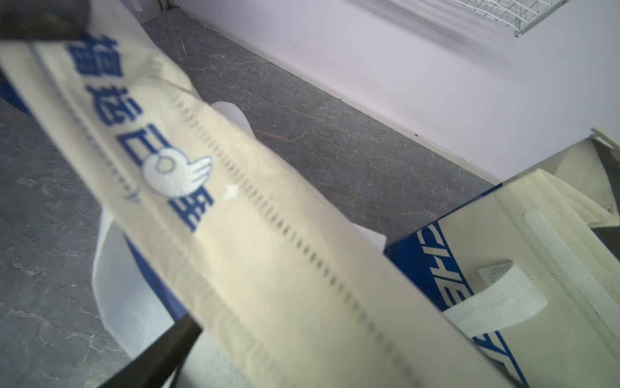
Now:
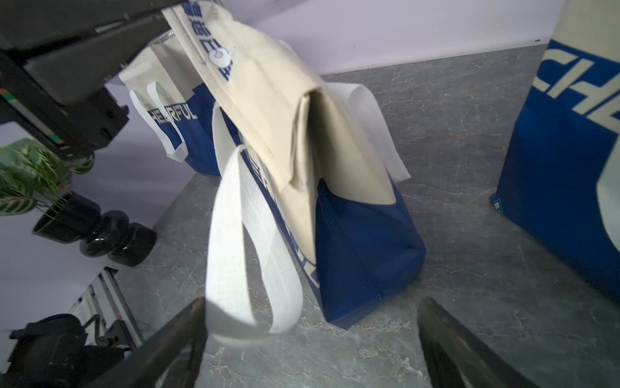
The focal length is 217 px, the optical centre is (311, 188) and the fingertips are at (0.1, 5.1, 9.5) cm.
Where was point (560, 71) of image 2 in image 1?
[433, 244]
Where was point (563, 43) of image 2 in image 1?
[443, 233]
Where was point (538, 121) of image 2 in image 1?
[411, 254]
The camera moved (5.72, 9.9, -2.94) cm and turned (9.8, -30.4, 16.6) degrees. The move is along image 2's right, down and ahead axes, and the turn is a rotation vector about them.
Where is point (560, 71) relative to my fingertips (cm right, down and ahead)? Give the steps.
In image 1: (433, 244)
Lens distortion: small
Without the rotation = (433, 244) rotated by (-9.8, 30.4, -16.6) degrees = (743, 251)
Parallax in x = 743 - 560 = 183 px
Pixels from centre = 743 - 311 = 432 px
Depth = (focal length · move right - pixels from centre · move ahead) / parallax = (217 · 5.72 - 432 · (-2.94)) / 183 = (1241.24 - (-1270.08)) / 183 = 2511.32 / 183 = 13.7 cm
Right of the camera ≈ 15.8 cm
Down from the camera ≈ -6.9 cm
Offset = (right, down, depth) - fingertips = (15.8, -6.9, 13.7) - (0.1, 5.1, 9.5) = (15.7, -12.0, 4.2) cm
Would closing now pinch that exact spot? no
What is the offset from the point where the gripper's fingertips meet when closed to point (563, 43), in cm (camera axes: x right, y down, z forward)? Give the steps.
In image 1: (443, 233)
Lens distortion: small
Without the rotation = (443, 233) rotated by (-9.8, 30.4, -16.6) degrees = (762, 226)
Parallax in x = 762 - 563 = 199 px
Pixels from centre = 762 - 311 = 451 px
Depth = (focal length · move right - pixels from centre · move ahead) / parallax = (217 · 5.72 - 451 · (-2.94)) / 199 = (1241.24 - (-1325.94)) / 199 = 2567.18 / 199 = 12.9 cm
Right of the camera ≈ 15.1 cm
Down from the camera ≈ -8.0 cm
Offset = (right, down, depth) - fingertips = (15.1, -8.0, 12.9) - (0.1, 5.1, 9.5) = (15.0, -13.1, 3.4) cm
Would closing now pinch that exact spot? no
